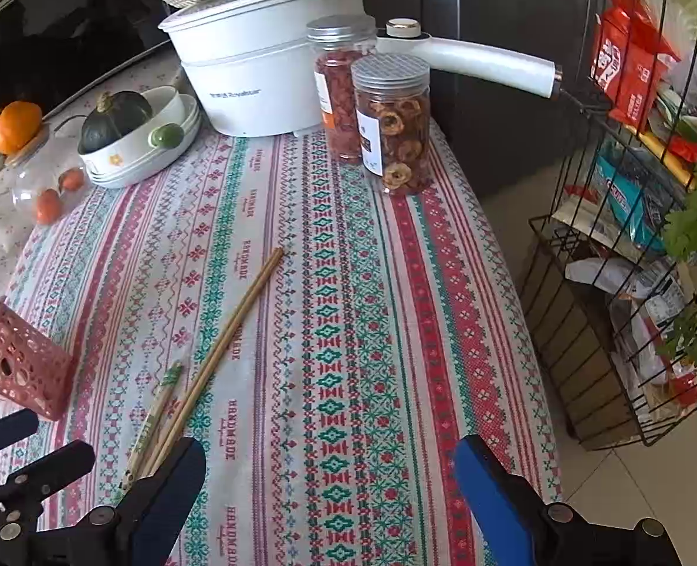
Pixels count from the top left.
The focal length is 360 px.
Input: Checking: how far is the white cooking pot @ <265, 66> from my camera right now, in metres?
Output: 0.31 metres
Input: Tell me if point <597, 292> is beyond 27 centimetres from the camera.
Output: Yes
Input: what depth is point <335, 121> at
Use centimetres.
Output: 31 centimetres
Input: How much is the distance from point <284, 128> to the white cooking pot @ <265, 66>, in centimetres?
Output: 8 centimetres
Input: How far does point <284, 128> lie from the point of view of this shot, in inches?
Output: 15 inches
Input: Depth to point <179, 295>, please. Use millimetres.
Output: 283 millimetres
